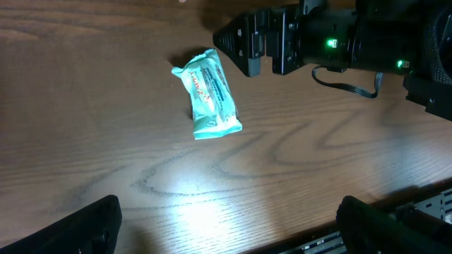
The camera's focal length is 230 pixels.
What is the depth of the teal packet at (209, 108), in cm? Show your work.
Physical size ≈ 11.3 cm
Opposite edges: (193, 59), (219, 136)
Size in the image = √((219 − 193)² + (136 − 59)²) = 81 px
Depth = focal length × physical size ÷ size in the image = 230 × 11.3 ÷ 81 = 32.1 cm
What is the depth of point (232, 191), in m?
0.375
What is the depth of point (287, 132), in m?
0.389
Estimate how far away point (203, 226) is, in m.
0.369
